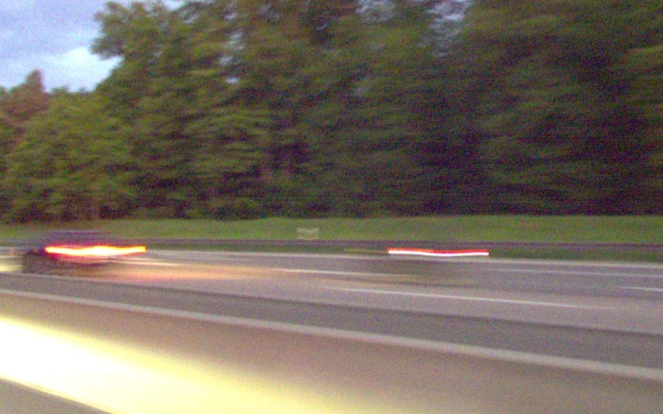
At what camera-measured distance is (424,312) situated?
11.6m

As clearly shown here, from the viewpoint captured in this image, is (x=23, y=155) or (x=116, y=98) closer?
(x=23, y=155)

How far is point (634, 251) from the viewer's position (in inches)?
1044

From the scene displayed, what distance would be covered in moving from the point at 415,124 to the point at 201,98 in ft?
71.0

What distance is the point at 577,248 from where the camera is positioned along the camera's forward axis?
26.3 m

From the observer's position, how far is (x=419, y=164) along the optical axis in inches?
1999

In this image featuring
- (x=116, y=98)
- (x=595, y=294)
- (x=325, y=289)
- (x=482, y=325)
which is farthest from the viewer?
(x=116, y=98)

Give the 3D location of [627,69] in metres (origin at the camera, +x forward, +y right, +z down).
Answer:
(36.41, 15.74, -7.13)

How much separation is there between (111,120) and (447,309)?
70672 millimetres

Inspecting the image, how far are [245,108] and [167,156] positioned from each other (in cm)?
1093

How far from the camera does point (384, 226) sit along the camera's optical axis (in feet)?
135

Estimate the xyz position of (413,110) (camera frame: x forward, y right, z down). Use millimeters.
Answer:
(50611, 6078, -6925)

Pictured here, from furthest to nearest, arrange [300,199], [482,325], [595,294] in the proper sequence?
1. [300,199]
2. [595,294]
3. [482,325]

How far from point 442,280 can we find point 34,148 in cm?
6168

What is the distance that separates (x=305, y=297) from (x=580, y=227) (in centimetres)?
2138

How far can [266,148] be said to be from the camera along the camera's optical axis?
64.6 m

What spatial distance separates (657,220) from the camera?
3068 centimetres

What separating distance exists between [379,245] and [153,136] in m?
41.9

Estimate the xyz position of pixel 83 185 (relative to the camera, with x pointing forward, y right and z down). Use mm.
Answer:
(62811, -22266, -1857)

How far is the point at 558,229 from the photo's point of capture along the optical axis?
32733mm

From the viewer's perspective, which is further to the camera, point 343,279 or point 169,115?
point 169,115

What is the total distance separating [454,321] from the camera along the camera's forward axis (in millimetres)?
10482
